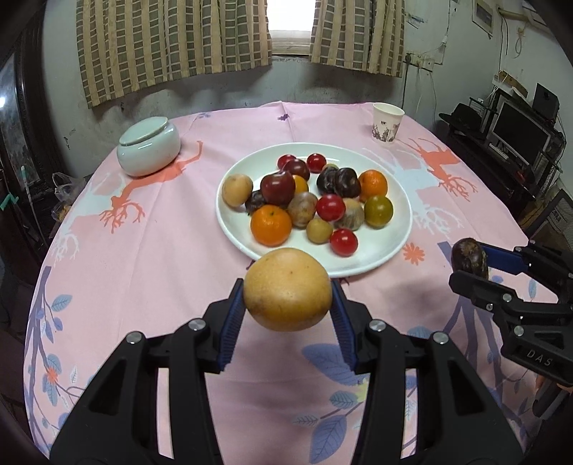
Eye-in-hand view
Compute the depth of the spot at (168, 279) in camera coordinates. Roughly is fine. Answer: 9 inches
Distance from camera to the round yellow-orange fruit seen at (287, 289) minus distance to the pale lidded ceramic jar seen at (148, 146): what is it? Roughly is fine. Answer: -9 inches
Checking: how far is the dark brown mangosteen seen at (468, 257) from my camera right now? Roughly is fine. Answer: 4 inches
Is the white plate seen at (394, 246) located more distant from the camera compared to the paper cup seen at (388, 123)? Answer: no
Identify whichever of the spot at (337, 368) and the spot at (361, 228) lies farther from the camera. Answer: the spot at (361, 228)
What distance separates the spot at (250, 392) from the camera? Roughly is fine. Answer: 6 inches
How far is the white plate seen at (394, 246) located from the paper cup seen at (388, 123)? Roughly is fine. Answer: 12 inches
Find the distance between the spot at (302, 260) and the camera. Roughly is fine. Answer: 4 inches
